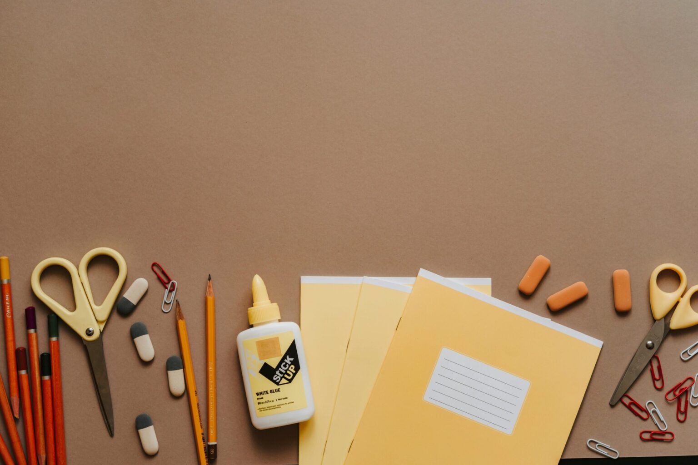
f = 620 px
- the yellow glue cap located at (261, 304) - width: 1 in
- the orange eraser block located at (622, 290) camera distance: 22 in
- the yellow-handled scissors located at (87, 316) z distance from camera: 21 in
